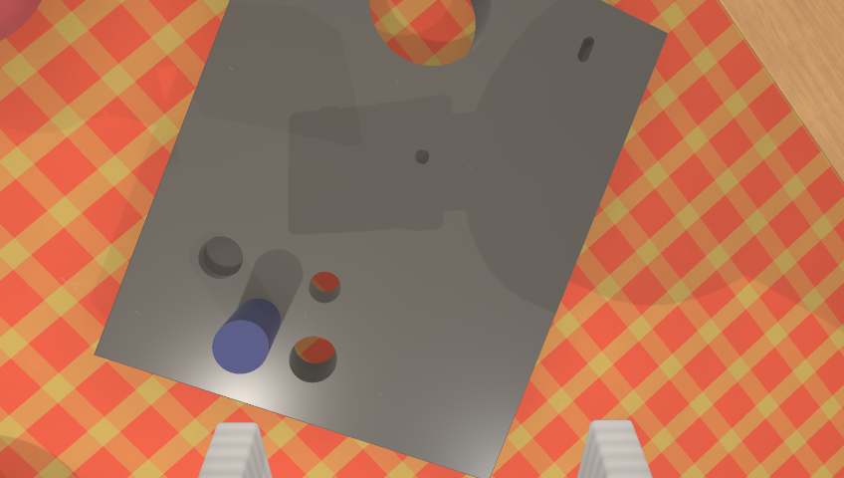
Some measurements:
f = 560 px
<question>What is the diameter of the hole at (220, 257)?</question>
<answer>16 mm</answer>
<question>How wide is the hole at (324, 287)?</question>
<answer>13 mm</answer>
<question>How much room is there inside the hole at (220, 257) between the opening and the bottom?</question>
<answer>8 mm</answer>
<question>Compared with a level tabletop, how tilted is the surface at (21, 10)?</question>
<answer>84 deg</answer>
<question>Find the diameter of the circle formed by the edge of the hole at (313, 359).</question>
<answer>19 mm</answer>
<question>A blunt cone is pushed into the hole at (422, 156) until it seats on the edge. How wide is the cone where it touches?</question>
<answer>6 mm</answer>
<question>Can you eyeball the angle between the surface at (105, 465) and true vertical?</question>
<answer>90 deg</answer>
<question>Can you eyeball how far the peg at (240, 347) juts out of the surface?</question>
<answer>38 mm</answer>
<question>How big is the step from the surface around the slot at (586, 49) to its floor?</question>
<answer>8 mm</answer>
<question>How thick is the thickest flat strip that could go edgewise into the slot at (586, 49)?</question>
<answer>5 mm</answer>
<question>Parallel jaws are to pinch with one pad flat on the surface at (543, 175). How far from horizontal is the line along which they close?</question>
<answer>90 deg</answer>
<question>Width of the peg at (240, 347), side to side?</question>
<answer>18 mm</answer>
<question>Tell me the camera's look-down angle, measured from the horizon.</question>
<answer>80 deg</answer>
